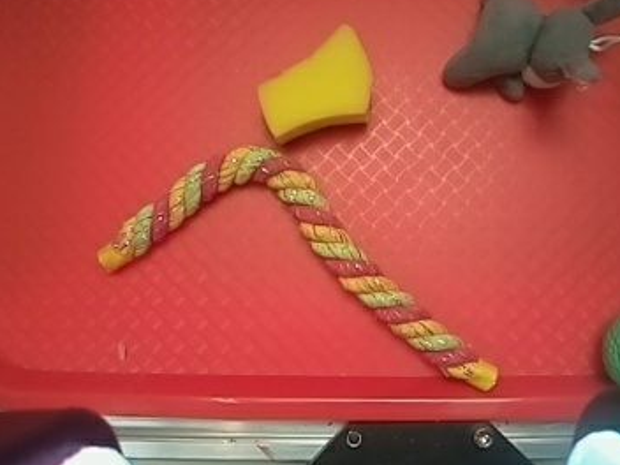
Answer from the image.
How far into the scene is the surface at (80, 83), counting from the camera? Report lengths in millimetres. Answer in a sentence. The z-distance from the camera to the surface at (80, 83) is 315 millimeters.
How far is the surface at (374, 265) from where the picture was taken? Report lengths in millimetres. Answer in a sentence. The range from the camera to the surface at (374, 265) is 287 millimeters.
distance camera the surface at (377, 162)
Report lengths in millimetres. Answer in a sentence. In camera coordinates, the surface at (377, 162) has a depth of 300 millimeters.
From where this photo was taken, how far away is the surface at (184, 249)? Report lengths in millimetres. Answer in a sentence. The photo places the surface at (184, 249) at a depth of 302 millimeters.
